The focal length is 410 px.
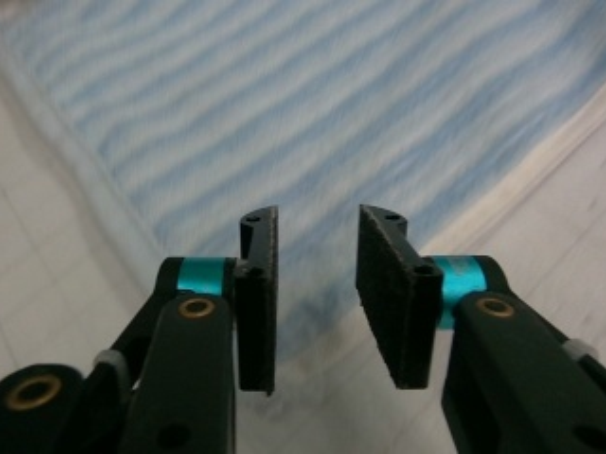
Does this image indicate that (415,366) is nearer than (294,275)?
Yes

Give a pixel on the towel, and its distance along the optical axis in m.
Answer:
(330, 93), 0.177 m

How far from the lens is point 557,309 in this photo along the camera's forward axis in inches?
4.91

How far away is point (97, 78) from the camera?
0.20 m

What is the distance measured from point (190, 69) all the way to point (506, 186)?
0.15 metres

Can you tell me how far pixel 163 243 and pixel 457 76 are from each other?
137 millimetres

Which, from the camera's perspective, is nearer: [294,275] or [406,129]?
[294,275]

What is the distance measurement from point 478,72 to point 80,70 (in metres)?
0.19

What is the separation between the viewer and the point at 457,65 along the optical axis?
0.584ft

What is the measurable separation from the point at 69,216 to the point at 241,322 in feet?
0.40

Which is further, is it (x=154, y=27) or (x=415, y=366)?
(x=154, y=27)

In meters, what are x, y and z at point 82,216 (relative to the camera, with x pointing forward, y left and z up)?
(0.159, 0.089, 0.004)

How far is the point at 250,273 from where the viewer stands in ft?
0.24

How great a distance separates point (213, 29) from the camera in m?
0.21

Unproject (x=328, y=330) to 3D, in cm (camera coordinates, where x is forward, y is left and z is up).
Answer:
(12.8, -0.8, -3.2)

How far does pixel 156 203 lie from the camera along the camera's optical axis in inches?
6.25

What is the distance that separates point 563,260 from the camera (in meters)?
0.13

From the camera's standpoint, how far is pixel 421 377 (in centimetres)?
7.6
